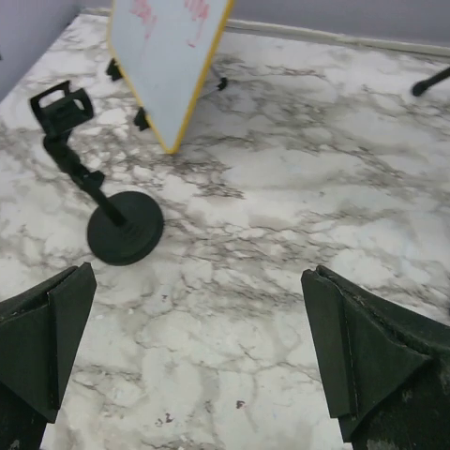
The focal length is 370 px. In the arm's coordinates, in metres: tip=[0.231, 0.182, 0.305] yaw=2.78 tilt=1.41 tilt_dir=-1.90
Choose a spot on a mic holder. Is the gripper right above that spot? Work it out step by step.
Mic holder: at (124, 233)
Spot straight below the gripper: (263, 380)
Offset right in the image ≈ -0.170 m
Offset up in the image ≈ 0.189 m
Image right, in the arm's axes = (cos(yaw), sin(yaw)) = (cos(2.78), sin(2.78)) = (-0.935, 0.354)
Image up, in the arm's axes = (-sin(yaw), cos(yaw)) = (-0.354, -0.935)
Move = offset right · image right + offset up · image up = -0.170 · (-0.935, 0.354) + 0.189 · (-0.354, -0.935) = (0.092, -0.237) m
New position = tip + move = (0.231, 0.182) + (0.092, -0.237) = (0.323, -0.055) m
Distance to move = √(0.092² + (-0.237)²) = 0.254 m
Lined up (within 0.02 m)? 0.254 ≥ 0.02, so no
